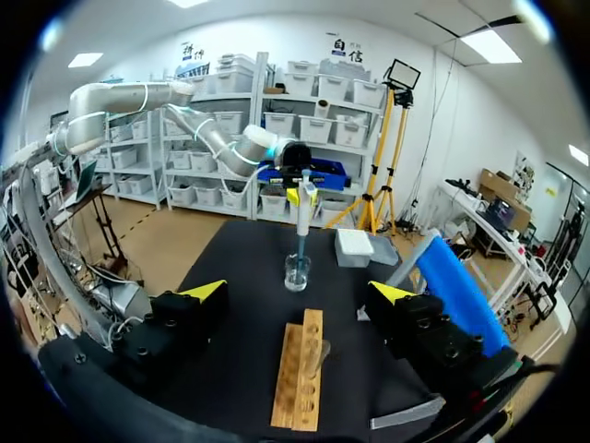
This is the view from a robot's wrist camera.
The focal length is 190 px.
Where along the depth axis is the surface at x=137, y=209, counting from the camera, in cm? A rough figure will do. About 208 cm
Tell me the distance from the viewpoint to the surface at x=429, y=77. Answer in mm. About 1564 mm
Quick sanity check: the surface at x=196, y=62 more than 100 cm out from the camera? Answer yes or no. Yes
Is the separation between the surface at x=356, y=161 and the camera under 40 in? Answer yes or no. No
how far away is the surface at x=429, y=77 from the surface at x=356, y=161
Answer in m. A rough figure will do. About 1.59 m
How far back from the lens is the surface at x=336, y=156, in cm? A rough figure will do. About 225 cm
